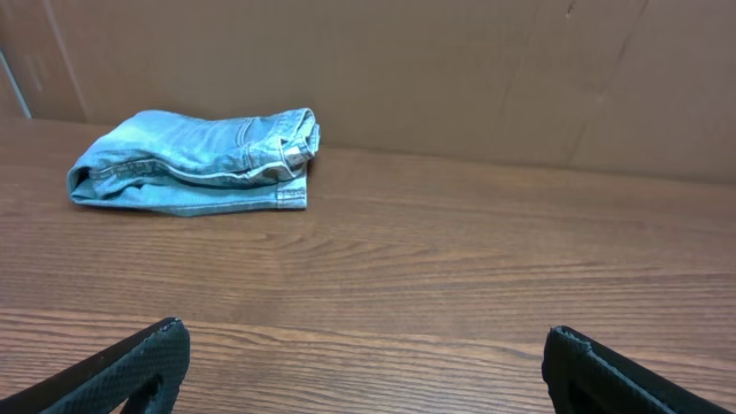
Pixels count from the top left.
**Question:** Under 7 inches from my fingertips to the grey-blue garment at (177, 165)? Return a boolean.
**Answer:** False

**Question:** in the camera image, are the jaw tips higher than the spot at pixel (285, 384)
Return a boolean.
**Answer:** True

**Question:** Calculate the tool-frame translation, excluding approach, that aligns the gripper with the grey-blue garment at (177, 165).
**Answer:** Left 8.4 inches; down 2.6 inches

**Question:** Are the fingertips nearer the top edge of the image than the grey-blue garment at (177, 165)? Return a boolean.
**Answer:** False

